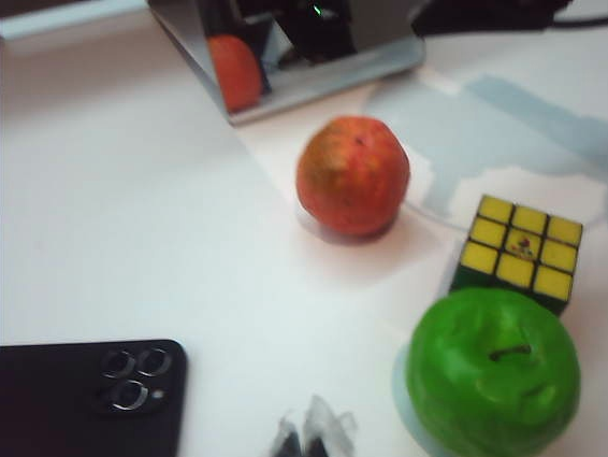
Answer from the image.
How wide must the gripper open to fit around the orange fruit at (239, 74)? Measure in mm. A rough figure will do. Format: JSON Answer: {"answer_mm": 32}
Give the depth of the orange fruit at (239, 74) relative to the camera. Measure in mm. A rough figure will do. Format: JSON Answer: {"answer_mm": 380}
